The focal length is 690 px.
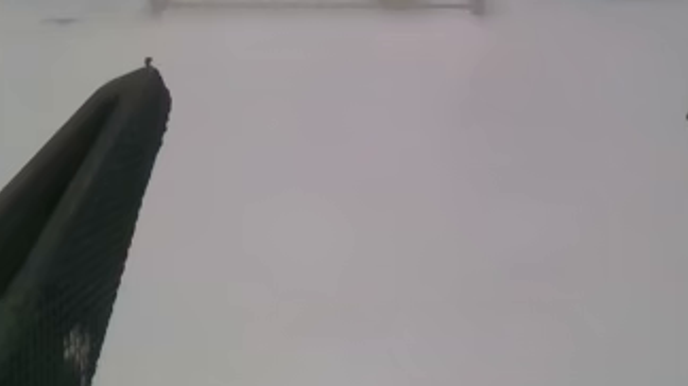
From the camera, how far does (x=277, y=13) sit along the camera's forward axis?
48.3 centimetres

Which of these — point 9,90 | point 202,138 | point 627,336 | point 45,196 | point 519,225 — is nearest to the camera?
point 45,196

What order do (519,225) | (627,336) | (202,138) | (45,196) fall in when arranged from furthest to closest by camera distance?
(202,138) > (519,225) > (627,336) > (45,196)

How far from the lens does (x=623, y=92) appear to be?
0.405 m

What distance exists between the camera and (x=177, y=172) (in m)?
0.370

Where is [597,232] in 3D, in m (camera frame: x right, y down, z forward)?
(0.122, 0.019, 0.329)

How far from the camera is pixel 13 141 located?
1.286 feet

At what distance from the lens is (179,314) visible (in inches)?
12.10

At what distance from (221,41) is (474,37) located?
0.170 metres

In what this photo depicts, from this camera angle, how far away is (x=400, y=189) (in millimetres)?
355

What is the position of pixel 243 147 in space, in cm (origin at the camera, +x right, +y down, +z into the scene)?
(-5.5, -2.6, 38.3)

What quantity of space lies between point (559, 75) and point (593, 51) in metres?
0.039

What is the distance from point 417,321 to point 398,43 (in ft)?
0.711

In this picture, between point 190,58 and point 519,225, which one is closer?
point 519,225

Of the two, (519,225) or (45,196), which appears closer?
(45,196)

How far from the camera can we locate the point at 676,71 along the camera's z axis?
42.0 cm

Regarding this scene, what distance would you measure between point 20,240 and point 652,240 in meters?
0.301

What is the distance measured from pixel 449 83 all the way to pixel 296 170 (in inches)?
4.62

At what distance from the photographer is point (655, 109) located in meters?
0.393

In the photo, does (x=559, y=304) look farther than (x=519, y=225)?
No

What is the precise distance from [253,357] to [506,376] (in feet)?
0.336

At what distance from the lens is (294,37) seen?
1.515ft

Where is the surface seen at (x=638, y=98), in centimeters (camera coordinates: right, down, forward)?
(17.6, -5.6, 40.2)
